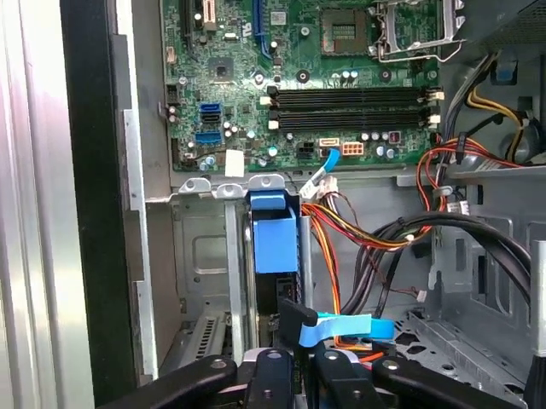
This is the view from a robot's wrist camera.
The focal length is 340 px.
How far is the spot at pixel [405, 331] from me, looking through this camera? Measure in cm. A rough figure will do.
31
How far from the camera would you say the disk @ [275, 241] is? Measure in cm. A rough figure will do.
17
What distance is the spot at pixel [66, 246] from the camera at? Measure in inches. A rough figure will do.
13
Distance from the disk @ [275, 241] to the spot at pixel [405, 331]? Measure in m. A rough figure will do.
0.21
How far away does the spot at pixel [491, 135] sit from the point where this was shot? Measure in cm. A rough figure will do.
33
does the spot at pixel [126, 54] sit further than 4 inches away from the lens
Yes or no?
yes
